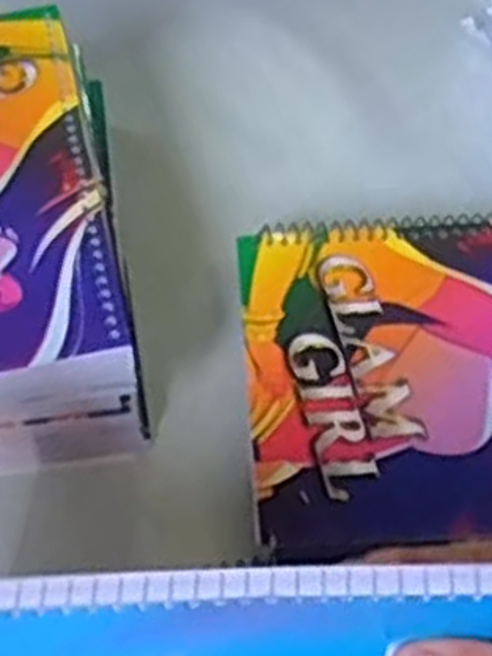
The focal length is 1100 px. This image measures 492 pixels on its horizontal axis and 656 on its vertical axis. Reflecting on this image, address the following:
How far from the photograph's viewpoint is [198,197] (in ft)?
1.785

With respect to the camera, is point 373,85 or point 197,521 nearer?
point 197,521

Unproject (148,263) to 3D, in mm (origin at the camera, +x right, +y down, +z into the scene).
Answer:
(-46, -31, 517)

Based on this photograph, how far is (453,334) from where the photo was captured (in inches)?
17.99

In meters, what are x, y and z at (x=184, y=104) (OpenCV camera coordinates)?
(-0.033, -0.119, 0.576)

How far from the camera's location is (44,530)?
0.442 m

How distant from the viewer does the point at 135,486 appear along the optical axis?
0.451 metres

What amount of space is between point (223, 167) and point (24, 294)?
0.599ft

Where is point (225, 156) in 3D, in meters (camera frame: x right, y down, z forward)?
(-0.011, -0.089, 0.561)

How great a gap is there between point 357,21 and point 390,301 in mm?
228

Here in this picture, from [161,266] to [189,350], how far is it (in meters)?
0.050

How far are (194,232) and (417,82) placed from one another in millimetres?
153

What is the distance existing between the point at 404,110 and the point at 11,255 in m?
0.251

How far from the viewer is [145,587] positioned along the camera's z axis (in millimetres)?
274

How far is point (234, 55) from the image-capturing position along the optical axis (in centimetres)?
60.8

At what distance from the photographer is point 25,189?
43.4 cm

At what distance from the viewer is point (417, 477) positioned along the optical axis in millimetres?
421

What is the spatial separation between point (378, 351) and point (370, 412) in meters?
0.029

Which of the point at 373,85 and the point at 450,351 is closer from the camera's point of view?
the point at 450,351

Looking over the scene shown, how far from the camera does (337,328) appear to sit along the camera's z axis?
1.500 ft
